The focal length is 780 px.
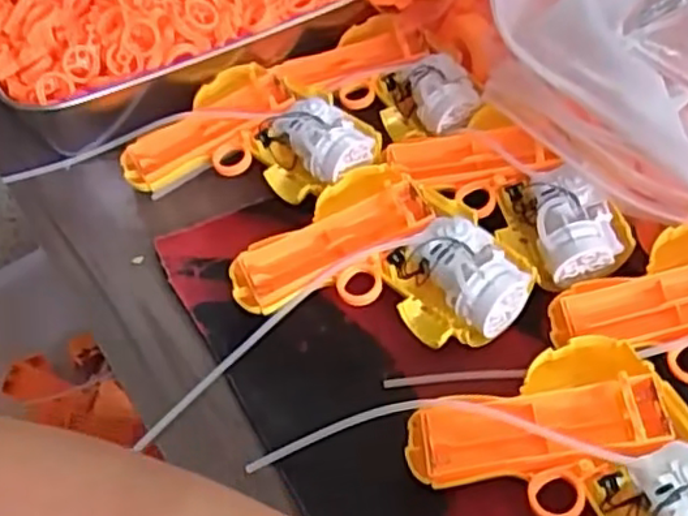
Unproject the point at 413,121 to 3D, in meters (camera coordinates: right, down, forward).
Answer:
(0.048, -0.093, 0.531)

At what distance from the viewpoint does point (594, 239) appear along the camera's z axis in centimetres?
40.4

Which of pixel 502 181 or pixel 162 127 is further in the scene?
pixel 162 127

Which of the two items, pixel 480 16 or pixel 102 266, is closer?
pixel 102 266

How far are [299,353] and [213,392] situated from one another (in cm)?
4.9

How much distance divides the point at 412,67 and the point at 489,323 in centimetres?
21.0

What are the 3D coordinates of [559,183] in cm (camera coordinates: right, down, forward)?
(12.2, -4.2, 43.2)

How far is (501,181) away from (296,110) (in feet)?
0.446

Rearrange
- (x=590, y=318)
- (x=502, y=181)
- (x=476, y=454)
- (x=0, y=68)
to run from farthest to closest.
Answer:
(x=0, y=68) > (x=502, y=181) > (x=590, y=318) > (x=476, y=454)

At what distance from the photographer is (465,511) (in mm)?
349

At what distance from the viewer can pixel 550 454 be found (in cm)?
34.2

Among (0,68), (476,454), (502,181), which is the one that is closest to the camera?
(476,454)

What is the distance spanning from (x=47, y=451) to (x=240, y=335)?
136 millimetres

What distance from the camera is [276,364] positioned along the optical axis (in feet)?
1.372

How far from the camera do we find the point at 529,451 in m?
0.347

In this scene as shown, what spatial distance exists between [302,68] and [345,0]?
56mm

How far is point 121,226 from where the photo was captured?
0.492 m

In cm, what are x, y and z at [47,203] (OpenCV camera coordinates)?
(-18.8, -3.4, 50.7)

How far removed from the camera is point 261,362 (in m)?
0.419

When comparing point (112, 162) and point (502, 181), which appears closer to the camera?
point (502, 181)

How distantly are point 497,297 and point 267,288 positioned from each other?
0.126 meters

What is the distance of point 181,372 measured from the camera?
0.417 metres

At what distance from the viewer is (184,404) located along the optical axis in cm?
40.4
